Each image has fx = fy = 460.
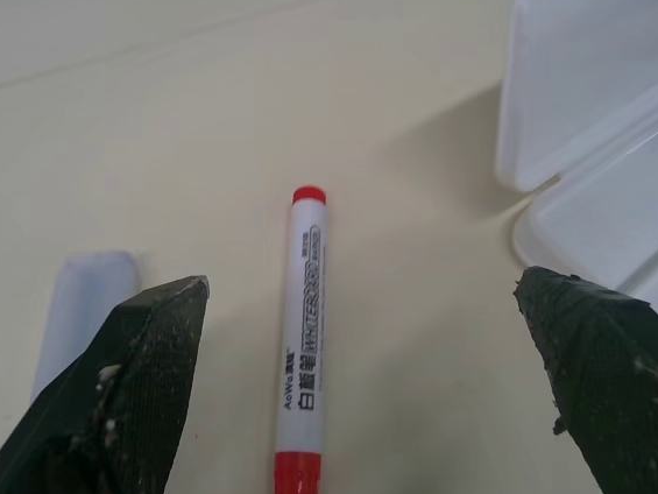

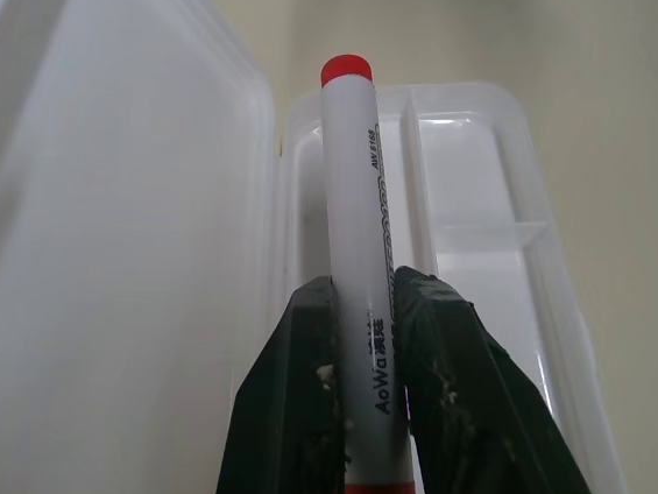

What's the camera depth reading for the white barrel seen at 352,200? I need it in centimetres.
9.9 centimetres

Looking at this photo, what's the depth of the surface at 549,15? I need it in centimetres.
20.5 centimetres

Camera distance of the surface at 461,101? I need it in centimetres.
18.4 centimetres

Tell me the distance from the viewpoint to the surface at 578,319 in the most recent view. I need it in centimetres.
14.4 centimetres

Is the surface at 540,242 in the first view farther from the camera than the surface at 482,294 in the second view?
Yes

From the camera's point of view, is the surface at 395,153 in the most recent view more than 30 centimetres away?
No

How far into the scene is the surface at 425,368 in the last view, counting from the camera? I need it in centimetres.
7.0 centimetres

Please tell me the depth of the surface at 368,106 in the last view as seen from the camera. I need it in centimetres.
11.0 centimetres

